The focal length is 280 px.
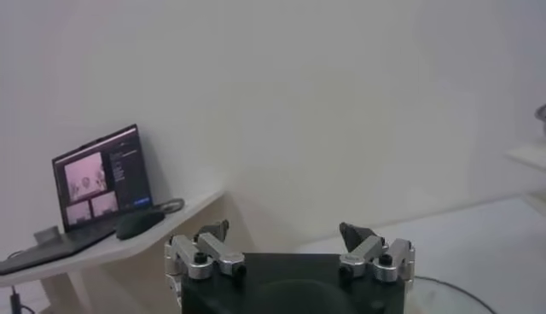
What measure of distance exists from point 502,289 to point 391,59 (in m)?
0.47

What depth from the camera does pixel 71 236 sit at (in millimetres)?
762

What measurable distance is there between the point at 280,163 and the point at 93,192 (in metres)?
0.60

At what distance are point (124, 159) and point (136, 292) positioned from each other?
464 mm

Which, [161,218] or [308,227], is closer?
[161,218]

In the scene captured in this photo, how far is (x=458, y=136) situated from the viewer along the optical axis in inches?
24.31

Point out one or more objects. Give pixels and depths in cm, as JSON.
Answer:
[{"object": "laptop", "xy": [102, 184], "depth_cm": 86.3}]

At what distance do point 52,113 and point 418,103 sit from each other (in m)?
1.12

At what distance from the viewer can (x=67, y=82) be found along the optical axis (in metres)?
0.90

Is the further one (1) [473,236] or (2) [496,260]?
(1) [473,236]

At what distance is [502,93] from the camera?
580mm

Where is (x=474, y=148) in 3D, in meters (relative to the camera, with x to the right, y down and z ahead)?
(0.442, -0.021, 0.613)

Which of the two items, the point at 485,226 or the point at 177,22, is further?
the point at 177,22

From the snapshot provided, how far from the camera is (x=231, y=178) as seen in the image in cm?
79.4

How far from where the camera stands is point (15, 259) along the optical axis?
0.69 meters

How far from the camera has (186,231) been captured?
2.837 ft

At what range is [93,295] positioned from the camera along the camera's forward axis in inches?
39.65

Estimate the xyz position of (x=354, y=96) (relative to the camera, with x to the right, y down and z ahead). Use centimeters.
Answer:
(18.9, -14.5, 66.3)
